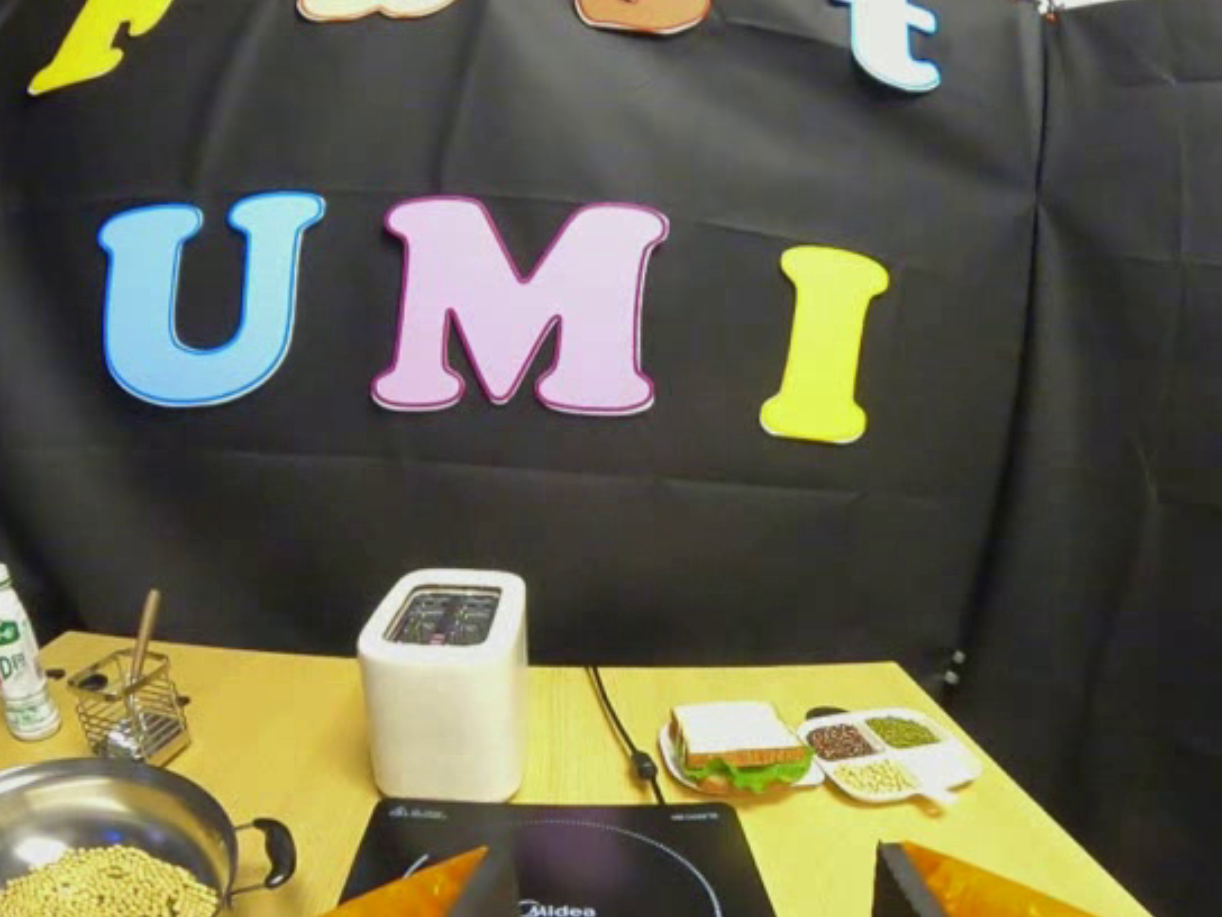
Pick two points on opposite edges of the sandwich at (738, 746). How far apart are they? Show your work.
Real span ≈ 11.9 cm
Endpoints: (672, 746), (807, 746)
Apparent span = 807 - 672 = 135 px
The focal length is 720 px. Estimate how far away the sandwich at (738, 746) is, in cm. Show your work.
Depth = focal length * real span / apparent span = 720 * 11.9 / 135 = 63.5 cm
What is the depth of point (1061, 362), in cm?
100.0
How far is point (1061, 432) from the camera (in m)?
1.00
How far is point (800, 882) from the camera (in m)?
0.48
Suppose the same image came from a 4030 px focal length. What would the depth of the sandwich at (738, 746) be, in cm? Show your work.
Depth = focal length * real span / apparent span = 4030 * 11.9 / 135 = 355.2 cm
